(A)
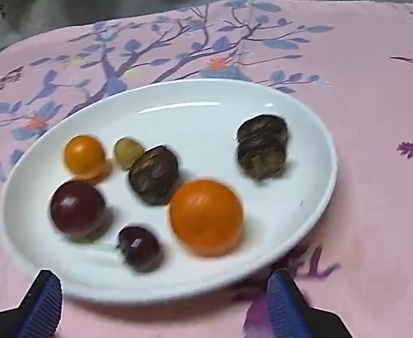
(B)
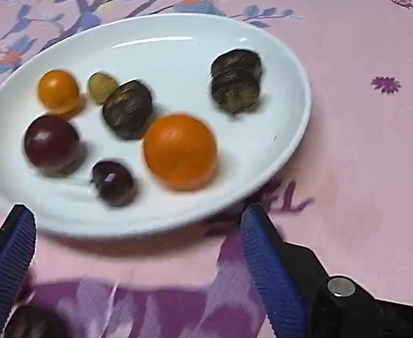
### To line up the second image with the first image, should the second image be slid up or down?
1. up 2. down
2

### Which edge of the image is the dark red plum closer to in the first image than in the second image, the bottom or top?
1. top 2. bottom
2

